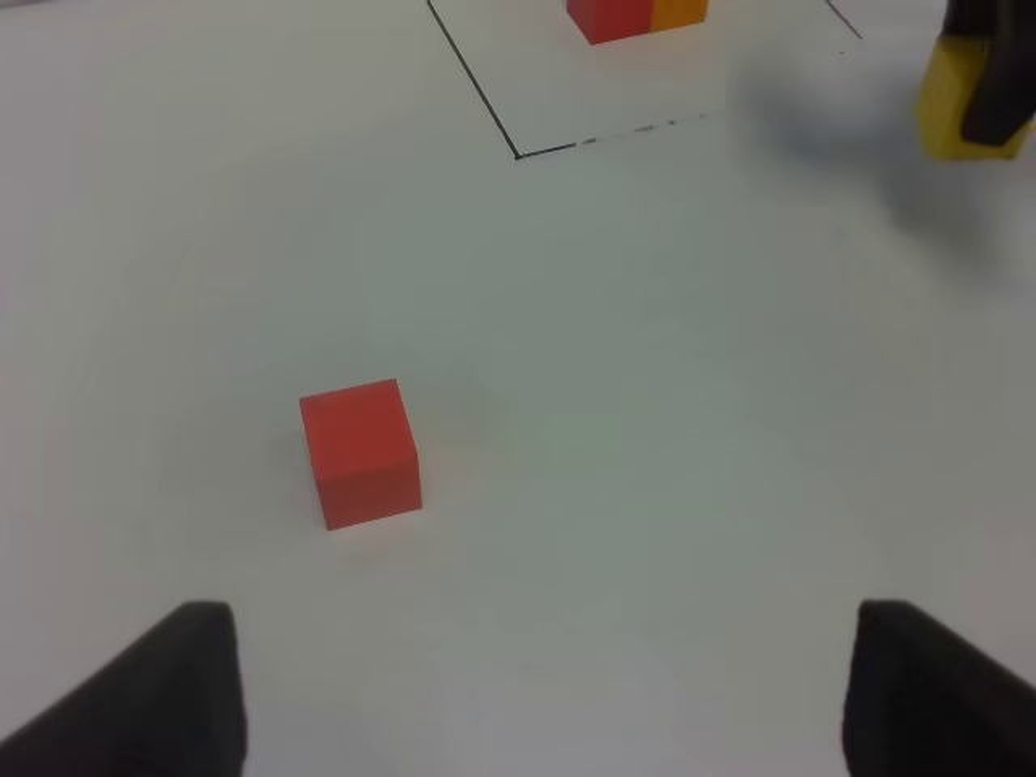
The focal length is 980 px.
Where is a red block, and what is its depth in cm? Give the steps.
Location: (360, 454)
Endpoints: (349, 387), (377, 518)
Size in pixels = sqrt((377 - 349)^2 + (518 - 387)^2) = 134 px
Real size ≈ 5.5 cm
Distance = focal length * real size / size in pixels = 980 * 5.5 / 134 = 40.2 cm
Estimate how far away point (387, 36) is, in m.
0.608
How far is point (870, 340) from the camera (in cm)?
47.3
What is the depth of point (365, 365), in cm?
45.6
